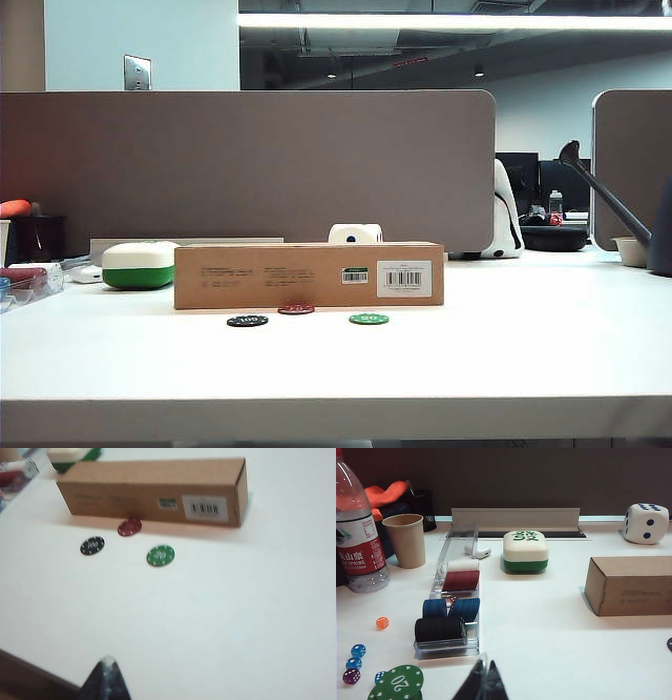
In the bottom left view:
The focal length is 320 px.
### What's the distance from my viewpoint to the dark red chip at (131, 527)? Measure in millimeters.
486 mm

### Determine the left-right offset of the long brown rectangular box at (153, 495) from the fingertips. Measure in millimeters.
26 mm to the right

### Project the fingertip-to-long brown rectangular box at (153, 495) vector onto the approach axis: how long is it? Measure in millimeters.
354 mm

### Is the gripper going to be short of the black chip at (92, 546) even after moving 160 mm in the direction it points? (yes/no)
yes

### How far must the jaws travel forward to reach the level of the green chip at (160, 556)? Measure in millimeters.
288 mm

